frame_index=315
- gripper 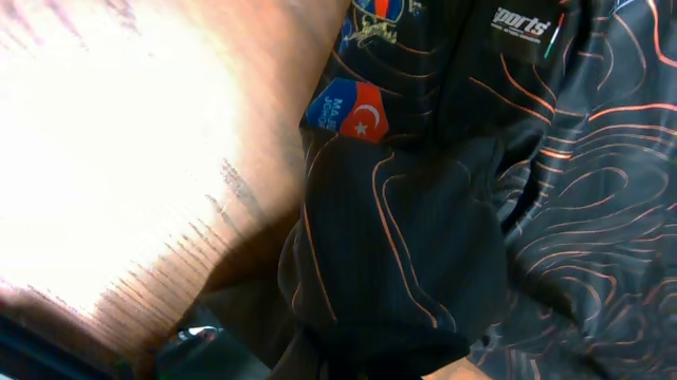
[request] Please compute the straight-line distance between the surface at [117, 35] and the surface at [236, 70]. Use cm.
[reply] About 4.7 centimetres.
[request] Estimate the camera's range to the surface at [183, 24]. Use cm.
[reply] The depth is 14.3 centimetres.
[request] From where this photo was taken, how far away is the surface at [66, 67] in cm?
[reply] It's 13.8 centimetres away.
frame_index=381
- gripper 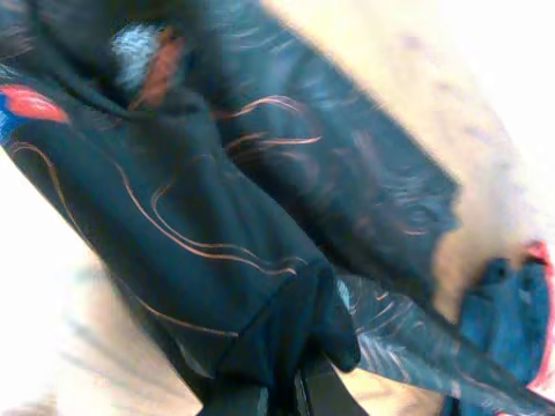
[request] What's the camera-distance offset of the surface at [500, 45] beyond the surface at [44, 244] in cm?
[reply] 25.4 centimetres more distance.
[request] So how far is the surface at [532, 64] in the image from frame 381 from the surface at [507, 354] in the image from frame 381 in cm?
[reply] Straight line: 49.1 centimetres.
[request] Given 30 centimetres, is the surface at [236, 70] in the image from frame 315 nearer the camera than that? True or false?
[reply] True
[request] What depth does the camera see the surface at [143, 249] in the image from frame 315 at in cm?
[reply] Around 17.8 centimetres.
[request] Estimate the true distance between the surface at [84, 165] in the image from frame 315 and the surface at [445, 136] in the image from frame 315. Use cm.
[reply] That's roughly 17.2 centimetres.
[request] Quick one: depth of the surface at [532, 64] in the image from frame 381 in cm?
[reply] Maybe 55.2 centimetres.
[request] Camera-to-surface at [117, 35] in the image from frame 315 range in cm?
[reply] It's roughly 13.8 centimetres from the lens.
